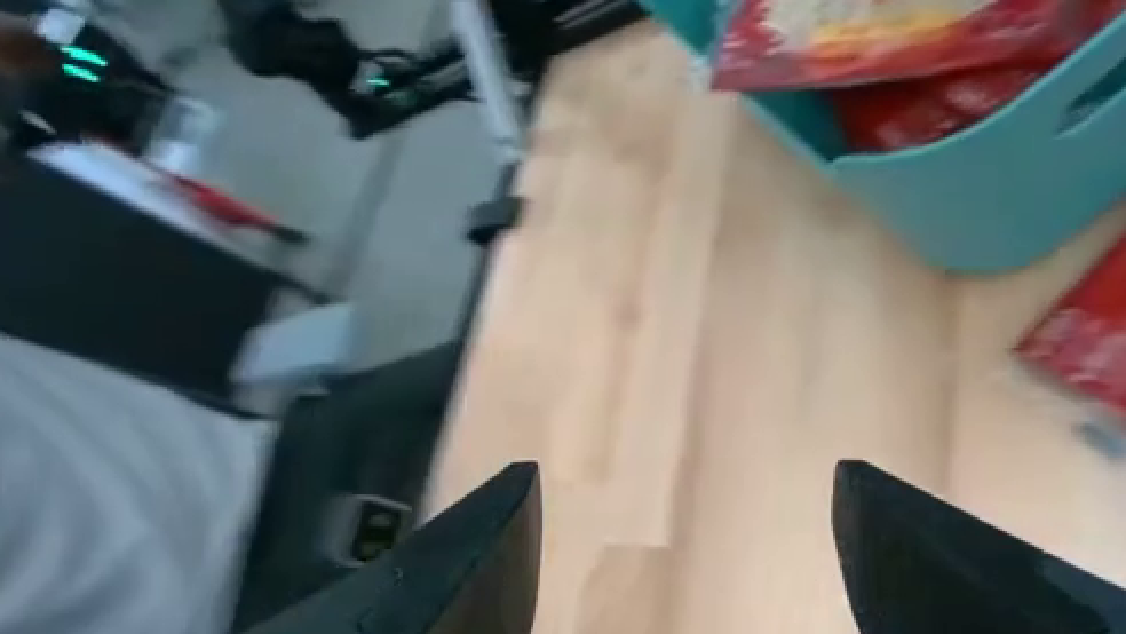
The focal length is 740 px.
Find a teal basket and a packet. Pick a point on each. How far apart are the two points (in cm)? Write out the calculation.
Teal basket: at (994, 193), depth ≈ 26.5 cm
Packet: at (852, 14), depth ≈ 35.5 cm
Gap across the image ≈ 11.0 cm
Depth gap = 35.5 − 26.5 = 9.0 cm
Total distance = √(gap across the image² + depth gap²) = √(11.0² + 9.0²) = 14.2 cm
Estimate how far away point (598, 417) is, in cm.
44.0
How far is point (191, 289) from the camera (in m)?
2.367
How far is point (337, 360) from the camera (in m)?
0.976
